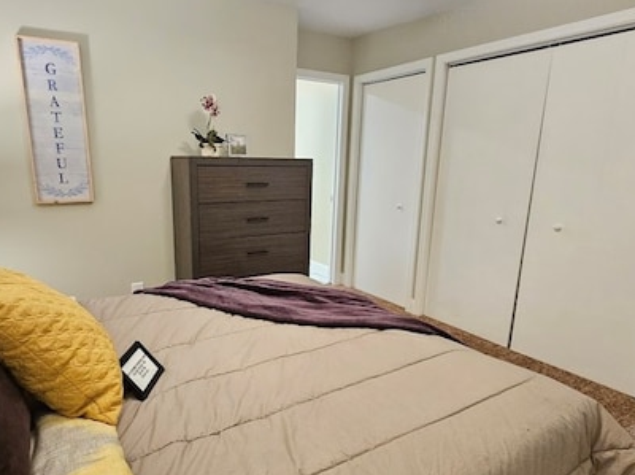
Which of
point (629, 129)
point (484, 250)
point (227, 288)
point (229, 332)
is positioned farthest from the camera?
point (484, 250)

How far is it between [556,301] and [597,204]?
0.64m

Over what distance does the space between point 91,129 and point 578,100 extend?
9.66 feet

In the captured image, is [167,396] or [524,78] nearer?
[167,396]

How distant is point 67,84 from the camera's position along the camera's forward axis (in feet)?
8.11

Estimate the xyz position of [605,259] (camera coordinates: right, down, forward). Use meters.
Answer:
(1.65, 0.14, 2.58)

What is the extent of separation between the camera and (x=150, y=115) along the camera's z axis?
281 cm

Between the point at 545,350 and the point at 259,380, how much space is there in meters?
2.39

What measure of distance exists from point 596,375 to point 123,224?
124 inches

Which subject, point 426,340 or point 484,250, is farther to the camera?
point 484,250

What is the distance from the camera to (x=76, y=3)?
247cm

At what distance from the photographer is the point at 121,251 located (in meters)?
2.80

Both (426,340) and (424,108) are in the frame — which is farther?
(424,108)

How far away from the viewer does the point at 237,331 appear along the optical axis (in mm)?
1524

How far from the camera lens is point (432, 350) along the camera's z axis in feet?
4.70

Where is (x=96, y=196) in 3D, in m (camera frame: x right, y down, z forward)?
(-1.45, -0.26, 2.65)

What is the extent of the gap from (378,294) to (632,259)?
204cm

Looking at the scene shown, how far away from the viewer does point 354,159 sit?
418 centimetres

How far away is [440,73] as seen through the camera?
3352mm

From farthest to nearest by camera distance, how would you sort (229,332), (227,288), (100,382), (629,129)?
(629,129)
(227,288)
(229,332)
(100,382)

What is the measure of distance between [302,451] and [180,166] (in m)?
2.32

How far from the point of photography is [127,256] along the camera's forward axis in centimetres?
282

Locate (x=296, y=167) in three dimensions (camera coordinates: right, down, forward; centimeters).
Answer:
(-17, -50, 310)
